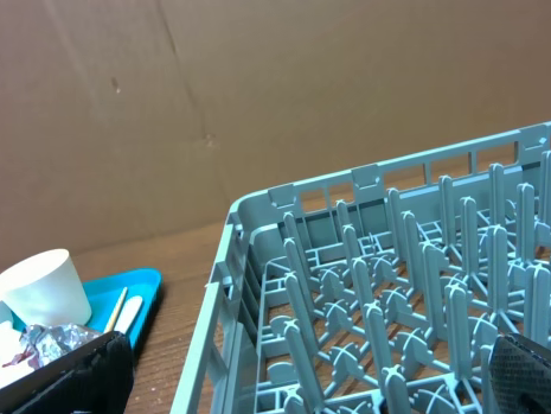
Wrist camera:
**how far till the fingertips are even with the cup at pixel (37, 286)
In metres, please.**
0.248 m

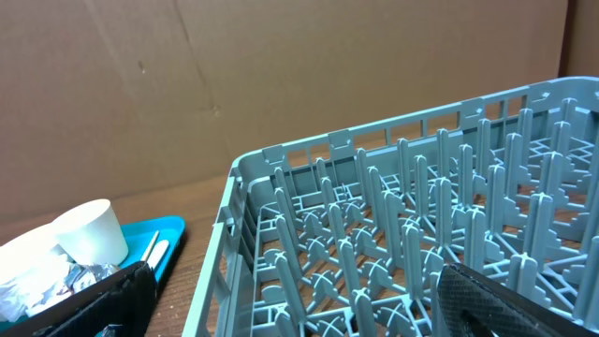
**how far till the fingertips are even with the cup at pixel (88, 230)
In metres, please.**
0.246 m

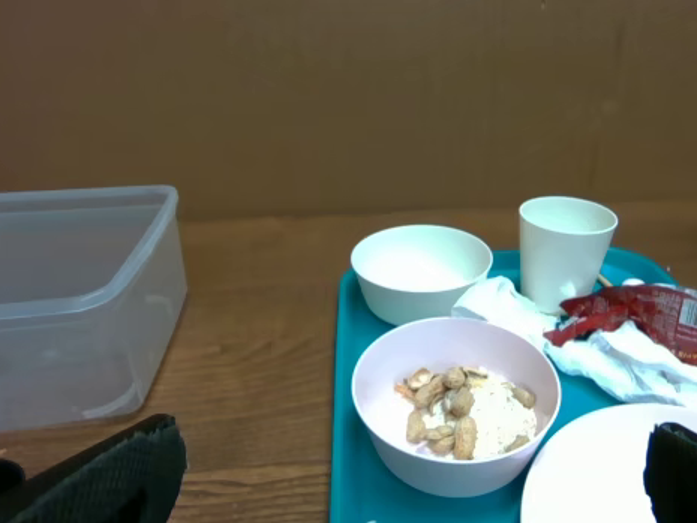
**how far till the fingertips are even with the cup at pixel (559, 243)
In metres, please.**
0.275 m

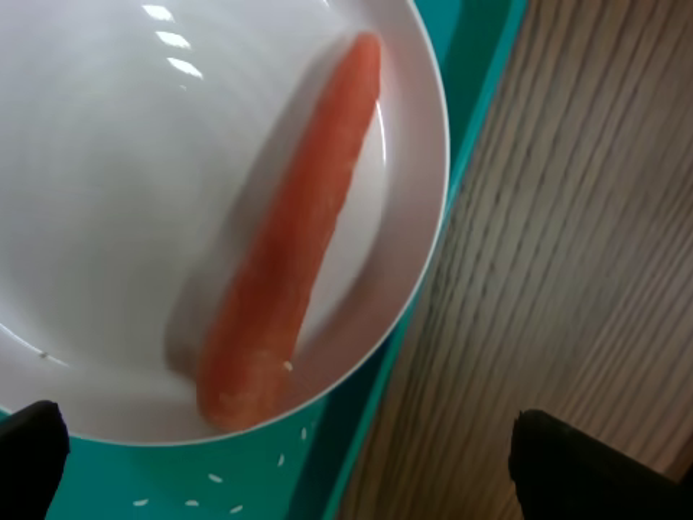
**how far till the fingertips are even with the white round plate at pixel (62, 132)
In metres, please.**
0.083 m

